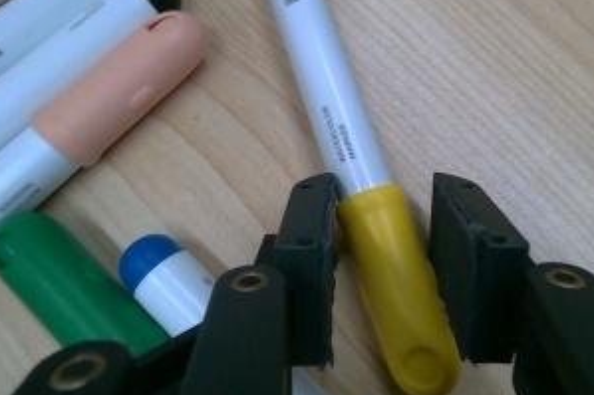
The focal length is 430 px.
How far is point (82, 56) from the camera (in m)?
0.108
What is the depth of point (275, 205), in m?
0.114
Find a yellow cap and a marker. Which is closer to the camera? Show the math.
Yellow cap: at (398, 284), depth ≈ 8.3 cm
Marker: at (82, 122), depth ≈ 10.3 cm
Compare the depths: 8.3 < 10.3
Closer: yellow cap
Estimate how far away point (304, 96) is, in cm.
11.2
